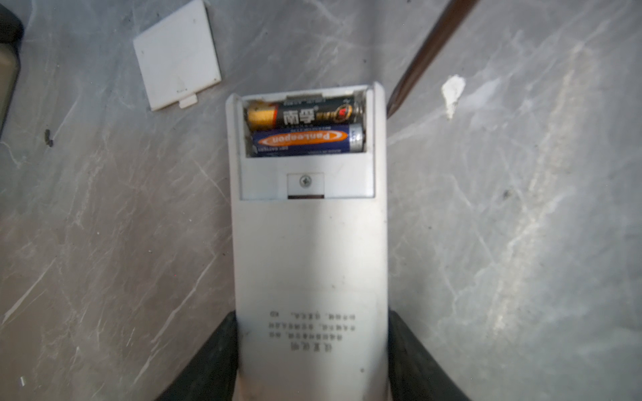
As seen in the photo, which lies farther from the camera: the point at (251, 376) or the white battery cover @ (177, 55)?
The white battery cover @ (177, 55)

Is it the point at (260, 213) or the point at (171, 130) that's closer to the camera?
The point at (260, 213)

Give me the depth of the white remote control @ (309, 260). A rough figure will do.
3 in

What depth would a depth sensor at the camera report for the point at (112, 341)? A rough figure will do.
7 in

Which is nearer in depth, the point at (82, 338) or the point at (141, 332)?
The point at (141, 332)

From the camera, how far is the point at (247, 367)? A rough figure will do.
3 in

